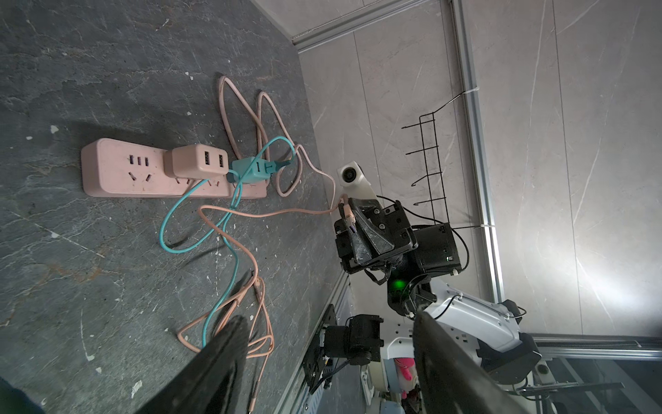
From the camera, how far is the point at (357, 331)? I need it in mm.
approximately 507 millimeters
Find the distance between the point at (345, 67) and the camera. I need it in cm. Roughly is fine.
approximately 76 centimeters
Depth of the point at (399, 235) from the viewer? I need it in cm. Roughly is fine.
approximately 28 centimeters
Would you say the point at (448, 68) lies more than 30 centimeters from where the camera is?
yes
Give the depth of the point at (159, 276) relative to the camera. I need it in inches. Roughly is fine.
approximately 9 inches
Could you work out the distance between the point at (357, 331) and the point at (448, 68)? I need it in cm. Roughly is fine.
approximately 72 centimeters
